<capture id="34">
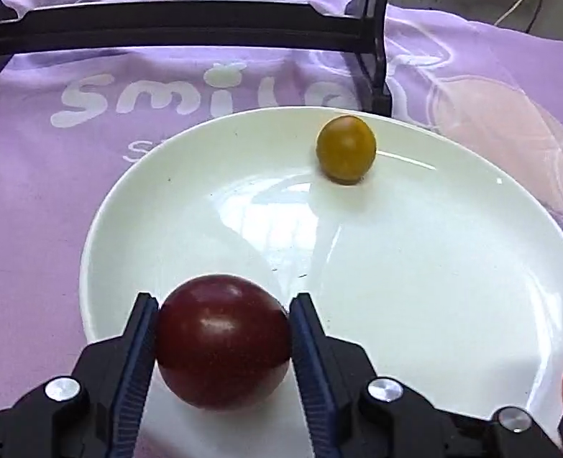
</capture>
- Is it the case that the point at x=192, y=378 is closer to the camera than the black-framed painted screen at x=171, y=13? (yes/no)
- yes
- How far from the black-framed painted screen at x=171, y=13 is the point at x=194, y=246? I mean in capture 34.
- 8.1 inches
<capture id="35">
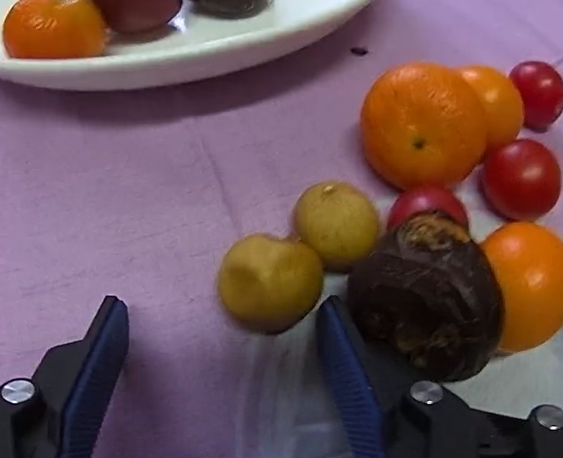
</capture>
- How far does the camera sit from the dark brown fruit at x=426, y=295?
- 3.7 inches
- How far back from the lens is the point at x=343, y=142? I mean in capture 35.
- 6.5 inches
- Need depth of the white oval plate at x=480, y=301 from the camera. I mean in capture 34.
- 9.1 inches
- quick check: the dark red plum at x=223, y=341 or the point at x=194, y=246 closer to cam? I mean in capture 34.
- the dark red plum at x=223, y=341
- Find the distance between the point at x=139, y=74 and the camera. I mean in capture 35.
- 5.3 inches
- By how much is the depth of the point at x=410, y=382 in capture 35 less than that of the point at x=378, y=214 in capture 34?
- 6.8 inches
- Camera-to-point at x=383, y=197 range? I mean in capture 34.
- 10.6 inches
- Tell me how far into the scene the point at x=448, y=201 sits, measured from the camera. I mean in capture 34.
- 10.6 inches
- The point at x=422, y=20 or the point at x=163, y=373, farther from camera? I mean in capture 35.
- the point at x=422, y=20
